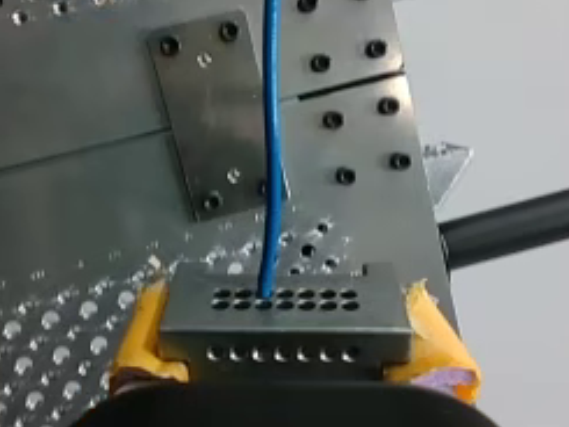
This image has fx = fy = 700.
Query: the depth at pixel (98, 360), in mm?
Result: 371 millimeters
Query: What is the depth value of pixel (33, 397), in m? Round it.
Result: 0.37 meters
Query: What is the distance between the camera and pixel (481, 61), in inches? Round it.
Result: 16 inches
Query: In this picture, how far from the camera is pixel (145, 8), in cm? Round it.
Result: 35 centimeters
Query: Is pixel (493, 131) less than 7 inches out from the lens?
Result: nope
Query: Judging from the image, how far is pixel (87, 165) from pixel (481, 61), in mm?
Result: 231 millimeters
